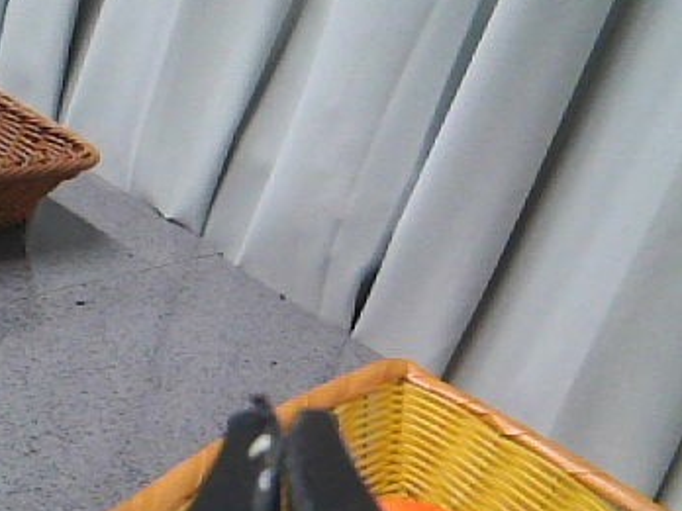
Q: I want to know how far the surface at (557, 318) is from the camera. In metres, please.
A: Around 0.686 m
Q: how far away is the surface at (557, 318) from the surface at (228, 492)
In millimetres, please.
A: Around 616 mm
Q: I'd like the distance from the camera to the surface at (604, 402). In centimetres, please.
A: Around 67.5 cm
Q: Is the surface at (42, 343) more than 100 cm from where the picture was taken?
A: Nope
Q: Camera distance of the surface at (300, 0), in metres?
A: Around 0.763 m
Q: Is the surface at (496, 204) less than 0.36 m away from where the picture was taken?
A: Nope
